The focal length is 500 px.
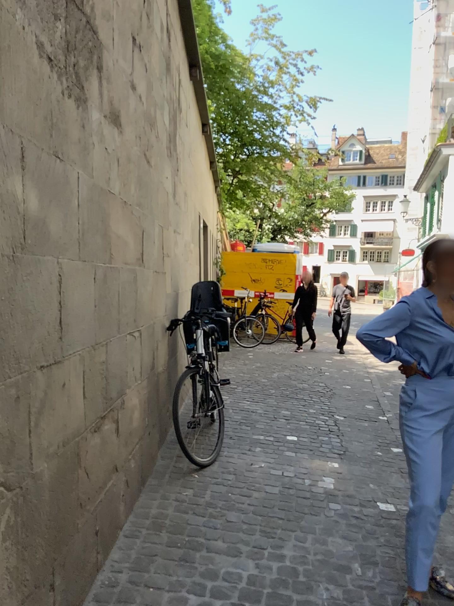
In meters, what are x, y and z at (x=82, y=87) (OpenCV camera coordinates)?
(-0.59, -0.86, 2.03)

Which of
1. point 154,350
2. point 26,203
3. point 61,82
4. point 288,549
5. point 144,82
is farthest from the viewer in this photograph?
point 154,350

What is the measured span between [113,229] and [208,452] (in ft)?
6.68

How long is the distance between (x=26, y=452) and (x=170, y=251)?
10.1ft

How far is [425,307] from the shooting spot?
7.04 feet

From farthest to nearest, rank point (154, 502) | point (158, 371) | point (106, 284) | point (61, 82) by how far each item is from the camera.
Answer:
1. point (158, 371)
2. point (154, 502)
3. point (106, 284)
4. point (61, 82)

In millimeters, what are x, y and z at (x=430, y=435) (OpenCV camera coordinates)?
(852, 565, 2115)

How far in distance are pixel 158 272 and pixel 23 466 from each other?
2.37 metres

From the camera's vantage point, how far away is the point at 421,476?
81.7 inches

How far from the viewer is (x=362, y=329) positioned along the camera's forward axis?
214cm

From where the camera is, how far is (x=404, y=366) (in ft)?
7.30

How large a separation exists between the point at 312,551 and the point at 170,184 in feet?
10.4

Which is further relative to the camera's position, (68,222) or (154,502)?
(154,502)

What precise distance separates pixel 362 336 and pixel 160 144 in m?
2.54

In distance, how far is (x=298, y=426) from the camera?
473 centimetres

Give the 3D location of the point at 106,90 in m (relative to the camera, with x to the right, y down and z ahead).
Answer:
(-0.57, -0.99, 2.37)

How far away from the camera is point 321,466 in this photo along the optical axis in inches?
146

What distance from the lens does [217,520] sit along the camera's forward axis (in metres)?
2.73

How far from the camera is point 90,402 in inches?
82.5

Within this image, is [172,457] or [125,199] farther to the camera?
[172,457]

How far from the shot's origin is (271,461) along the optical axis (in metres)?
3.73

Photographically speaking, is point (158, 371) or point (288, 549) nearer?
point (288, 549)

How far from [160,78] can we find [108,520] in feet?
10.4
